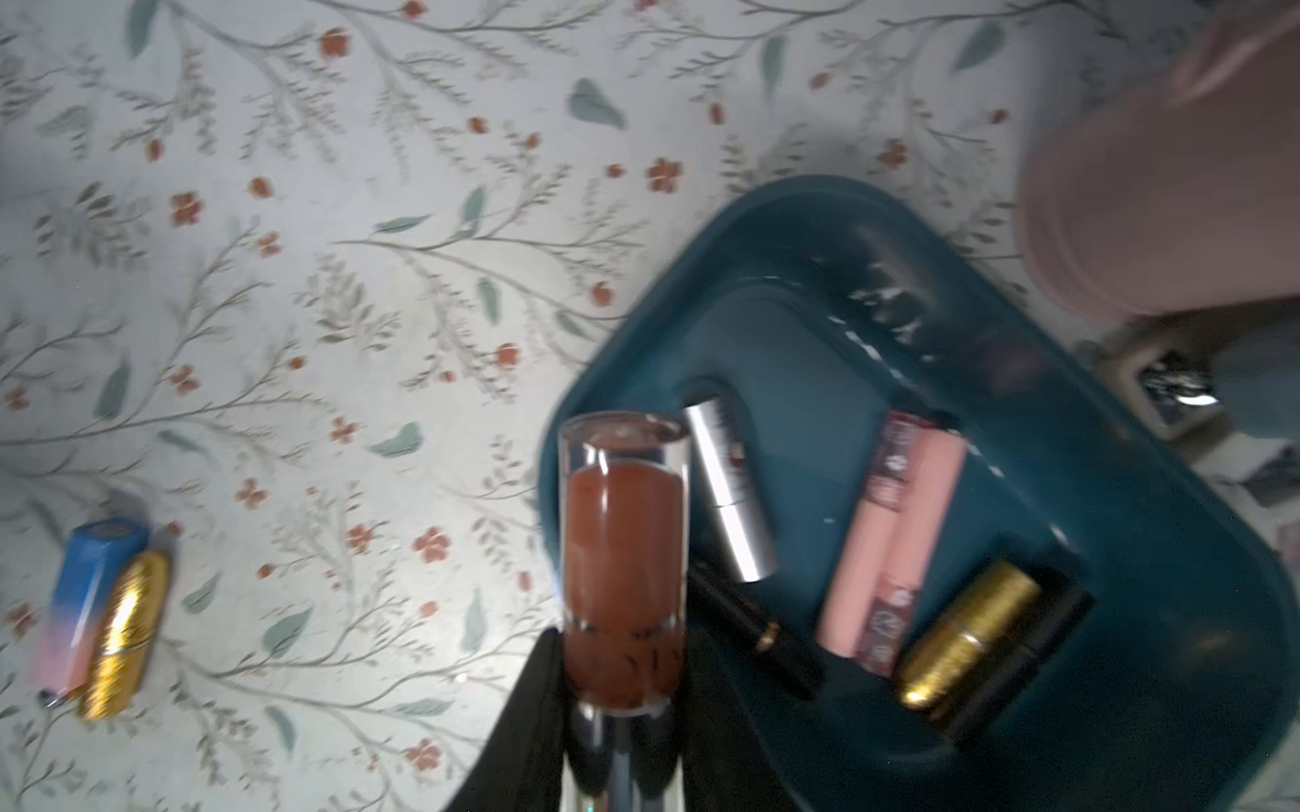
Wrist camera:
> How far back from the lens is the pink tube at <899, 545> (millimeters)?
Close to 199 mm.
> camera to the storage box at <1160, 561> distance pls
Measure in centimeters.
About 17.7 cm.
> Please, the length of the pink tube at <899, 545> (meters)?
It measures roughly 0.102 m.
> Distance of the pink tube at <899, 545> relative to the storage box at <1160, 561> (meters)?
~0.091 m
